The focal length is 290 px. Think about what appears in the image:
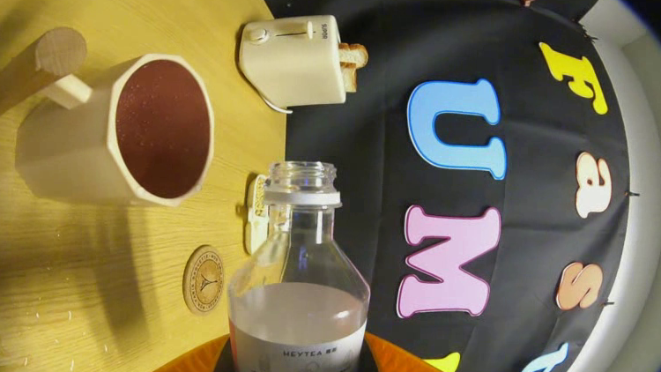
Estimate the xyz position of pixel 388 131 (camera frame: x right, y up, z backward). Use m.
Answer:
(0.156, 0.169, -0.759)

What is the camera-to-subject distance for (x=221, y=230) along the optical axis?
353 millimetres

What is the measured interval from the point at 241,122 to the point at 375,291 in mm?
587

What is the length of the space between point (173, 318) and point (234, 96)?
369 millimetres

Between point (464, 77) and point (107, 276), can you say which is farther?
point (464, 77)

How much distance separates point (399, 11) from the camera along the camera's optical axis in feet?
2.599

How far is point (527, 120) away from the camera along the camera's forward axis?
73.8cm

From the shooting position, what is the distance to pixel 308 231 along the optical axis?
105mm

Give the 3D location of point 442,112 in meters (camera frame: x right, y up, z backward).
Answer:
(0.319, 0.243, -0.754)

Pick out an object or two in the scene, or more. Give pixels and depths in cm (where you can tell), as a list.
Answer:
- small round wooden coaster (204, 279): 28.4 cm
- cream faceted cup (126, 130)
- clear uncapped bottle (298, 311)
- cream toaster (293, 60): 39.6 cm

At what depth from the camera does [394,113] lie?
762mm

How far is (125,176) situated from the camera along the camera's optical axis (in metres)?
0.084

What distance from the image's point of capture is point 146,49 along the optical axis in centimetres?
20.7

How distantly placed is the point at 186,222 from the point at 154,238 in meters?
0.056

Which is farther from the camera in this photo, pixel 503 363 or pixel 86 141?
pixel 503 363

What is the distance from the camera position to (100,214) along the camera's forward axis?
16.9cm

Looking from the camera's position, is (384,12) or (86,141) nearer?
(86,141)

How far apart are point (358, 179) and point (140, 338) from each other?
0.646 meters
